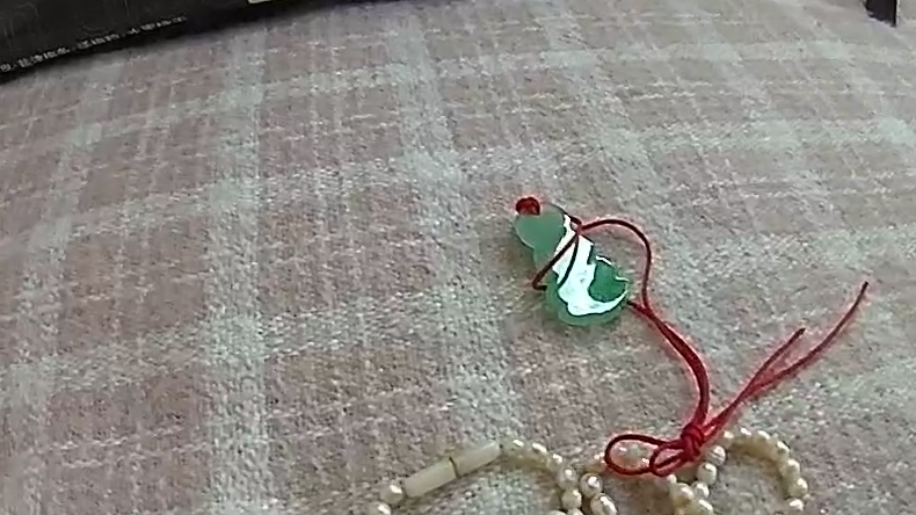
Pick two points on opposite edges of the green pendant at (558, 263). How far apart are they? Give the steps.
Real span ≈ 3.1 cm
Endpoints: (516, 219), (611, 319)
Apparent span = √((611 - 516)² + (319 - 219)²) = 138 px
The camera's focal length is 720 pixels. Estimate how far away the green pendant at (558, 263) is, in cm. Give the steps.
Distance = focal length × real span / apparent span = 720 × 3.1 / 138 = 16.2 cm
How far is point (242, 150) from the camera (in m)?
0.167
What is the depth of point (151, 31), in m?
0.198
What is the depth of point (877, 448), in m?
0.133
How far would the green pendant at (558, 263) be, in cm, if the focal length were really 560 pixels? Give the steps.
Distance = focal length × real span / apparent span = 560 × 3.1 / 138 = 12.6 cm
